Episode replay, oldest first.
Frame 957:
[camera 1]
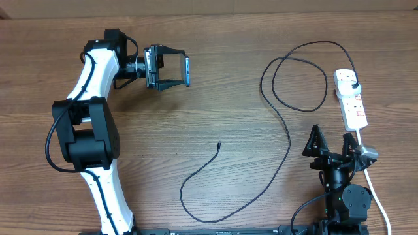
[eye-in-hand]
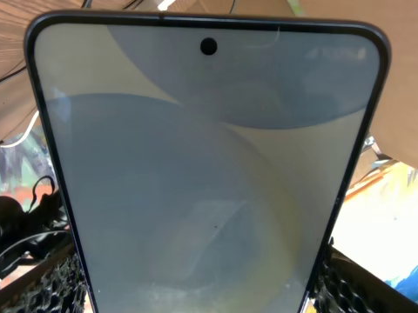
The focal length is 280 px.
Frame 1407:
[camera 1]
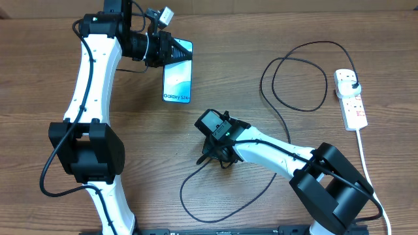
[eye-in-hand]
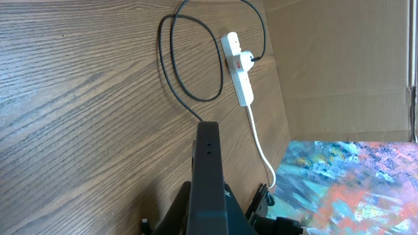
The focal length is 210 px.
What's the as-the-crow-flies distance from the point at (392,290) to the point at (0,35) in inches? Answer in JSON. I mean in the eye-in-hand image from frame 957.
{"estimate_in": 14.4}
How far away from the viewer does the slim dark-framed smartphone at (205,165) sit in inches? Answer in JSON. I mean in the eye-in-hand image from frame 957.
{"estimate_in": 2.8}
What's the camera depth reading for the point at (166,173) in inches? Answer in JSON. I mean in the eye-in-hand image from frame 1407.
{"estimate_in": 15.2}
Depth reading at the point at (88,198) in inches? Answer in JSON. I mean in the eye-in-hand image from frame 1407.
{"estimate_in": 10.9}
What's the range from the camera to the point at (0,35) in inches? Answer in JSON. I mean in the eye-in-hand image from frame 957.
{"estimate_in": 11.0}
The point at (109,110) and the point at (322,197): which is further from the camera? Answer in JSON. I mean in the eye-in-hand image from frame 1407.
{"estimate": "point at (322,197)"}
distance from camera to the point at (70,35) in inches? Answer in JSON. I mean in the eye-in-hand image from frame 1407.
{"estimate_in": 10.7}
